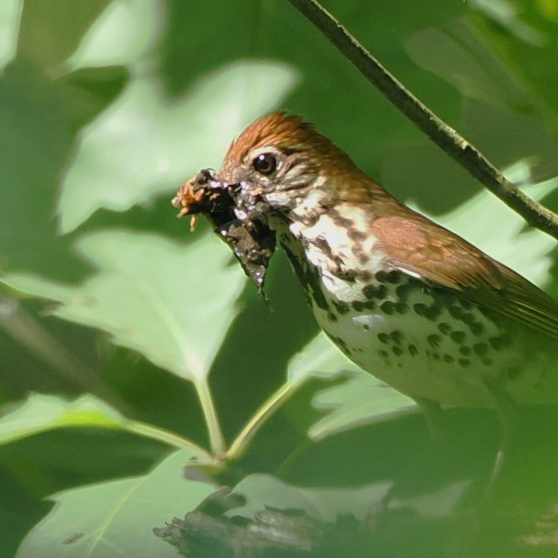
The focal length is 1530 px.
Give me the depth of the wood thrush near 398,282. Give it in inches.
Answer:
18.2
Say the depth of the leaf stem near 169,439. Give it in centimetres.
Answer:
50.9
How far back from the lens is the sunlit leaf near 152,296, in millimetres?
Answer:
522
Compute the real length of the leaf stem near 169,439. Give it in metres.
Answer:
0.032
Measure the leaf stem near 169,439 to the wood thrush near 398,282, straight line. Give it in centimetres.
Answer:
10.2
